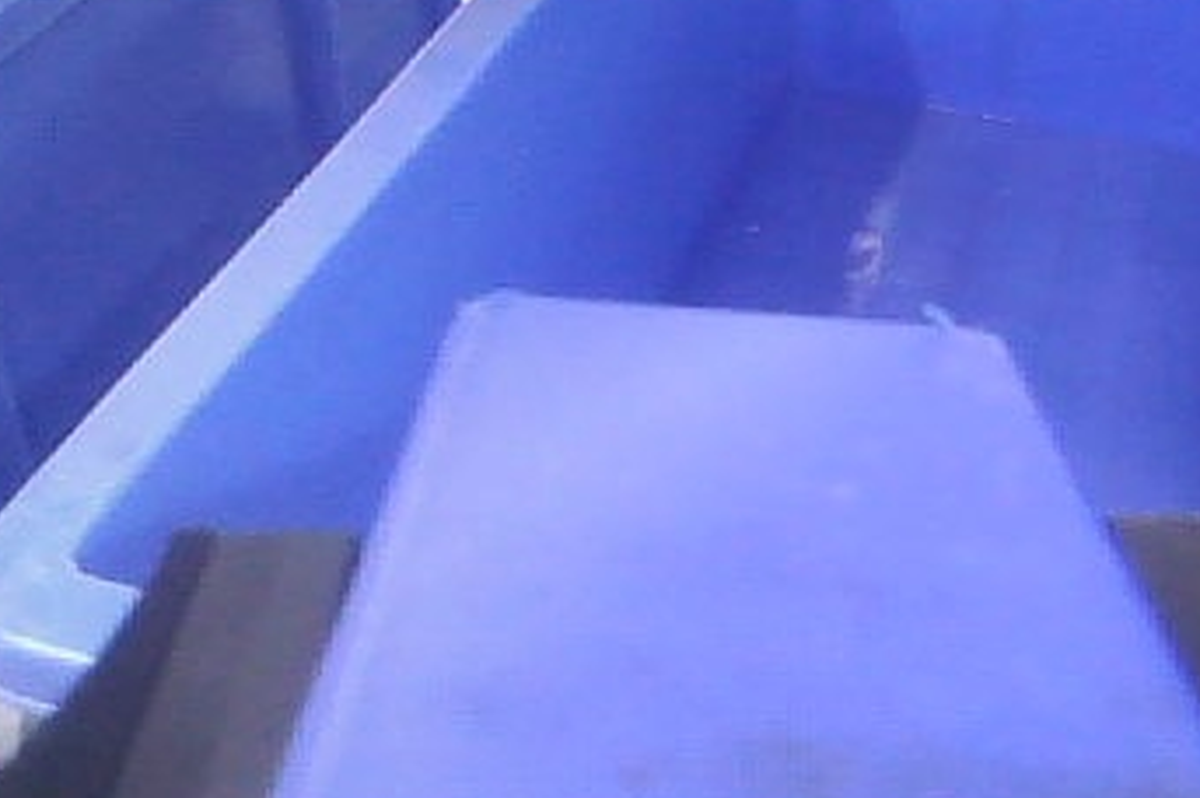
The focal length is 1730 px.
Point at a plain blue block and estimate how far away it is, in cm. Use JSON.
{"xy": [757, 726], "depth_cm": 7.3}
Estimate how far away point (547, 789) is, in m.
0.068
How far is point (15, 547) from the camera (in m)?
0.293
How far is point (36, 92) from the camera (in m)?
0.463
